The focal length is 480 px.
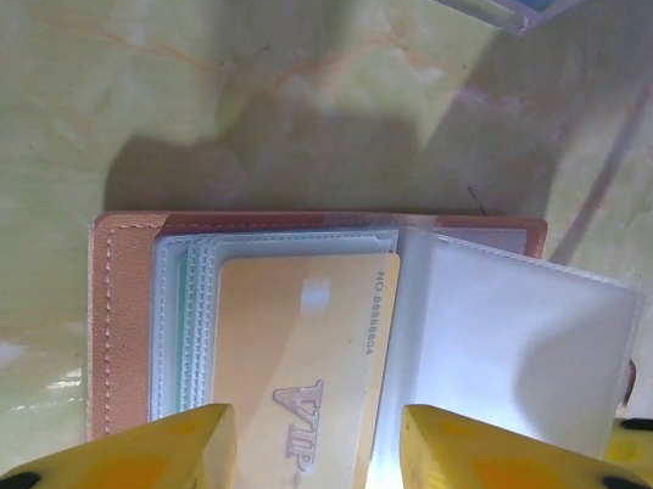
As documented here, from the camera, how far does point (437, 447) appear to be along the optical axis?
73 mm

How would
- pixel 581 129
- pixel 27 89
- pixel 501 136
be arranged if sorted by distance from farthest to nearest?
pixel 581 129
pixel 501 136
pixel 27 89

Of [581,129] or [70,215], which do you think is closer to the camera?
[70,215]

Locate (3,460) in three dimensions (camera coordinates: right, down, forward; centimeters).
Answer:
(-7.0, 4.7, 10.0)

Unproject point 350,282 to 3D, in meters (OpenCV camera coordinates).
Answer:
(0.006, 0.010, 0.127)

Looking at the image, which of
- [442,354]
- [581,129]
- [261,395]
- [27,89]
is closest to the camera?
[27,89]

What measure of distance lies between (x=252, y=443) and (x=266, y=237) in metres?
0.054

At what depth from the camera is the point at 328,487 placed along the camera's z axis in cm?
14.1

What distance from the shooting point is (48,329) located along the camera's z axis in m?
0.099

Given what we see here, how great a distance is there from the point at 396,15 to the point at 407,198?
0.174 ft

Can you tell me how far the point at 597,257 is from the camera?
9.29 inches

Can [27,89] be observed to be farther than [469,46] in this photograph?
No

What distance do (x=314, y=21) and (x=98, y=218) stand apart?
0.071 m

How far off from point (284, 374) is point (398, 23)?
3.98 inches

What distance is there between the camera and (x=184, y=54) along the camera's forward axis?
0.103 metres

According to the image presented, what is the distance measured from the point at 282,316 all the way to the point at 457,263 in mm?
60

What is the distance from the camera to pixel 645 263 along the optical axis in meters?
0.272

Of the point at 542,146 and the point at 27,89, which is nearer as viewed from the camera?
the point at 27,89

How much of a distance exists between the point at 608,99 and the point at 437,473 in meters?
0.199

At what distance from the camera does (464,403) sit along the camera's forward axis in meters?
0.150

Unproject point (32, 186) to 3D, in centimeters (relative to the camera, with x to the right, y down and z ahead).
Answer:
(-5.8, -1.1, 9.2)

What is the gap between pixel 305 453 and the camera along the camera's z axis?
13.2 cm

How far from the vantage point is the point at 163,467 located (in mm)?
67
